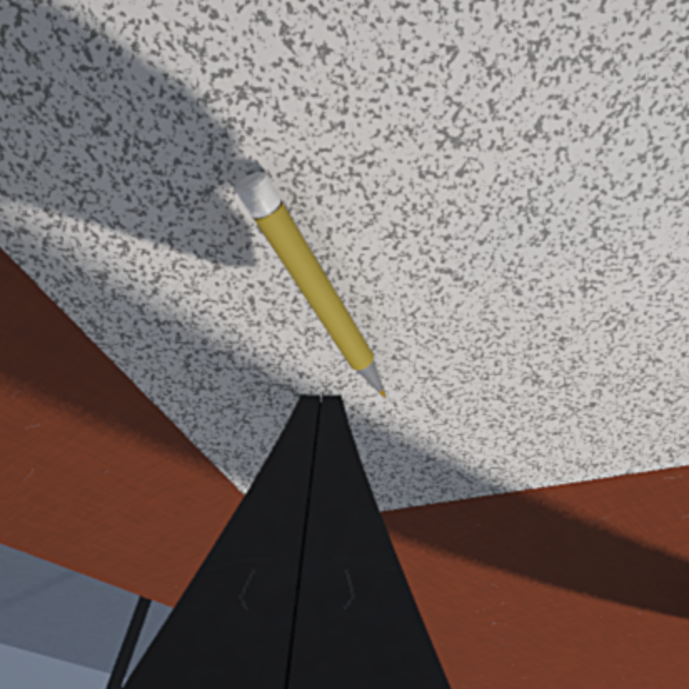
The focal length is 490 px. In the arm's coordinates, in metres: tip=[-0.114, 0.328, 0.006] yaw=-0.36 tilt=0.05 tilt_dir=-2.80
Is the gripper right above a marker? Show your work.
Marker: pixel (307, 272)
Going straight down, the gripper lands at: (338, 307)
Error right in the picture ≈ -0.010 m
Error up in the picture ≈ 0.017 m
Picture right, in the arm's axes = (cos(yaw), sin(yaw)) = (cos(-0.36), sin(-0.36)) = (0.936, -0.352)
Picture up, in the arm's axes = (-sin(yaw), cos(yaw)) = (0.352, 0.936)
Move = error right · picture right + error up · picture up = -0.010 · (0.936, -0.352) + 0.017 · (0.352, 0.936) = (-0.003, 0.019) m
New position = tip + move = (-0.114, 0.328) + (-0.003, 0.019) = (-0.117, 0.347) m
Length of the move = √((-0.003)² + 0.019²) = 0.019 m
Lined up (within 0.02 m)? 0.019 < 0.02, so yes
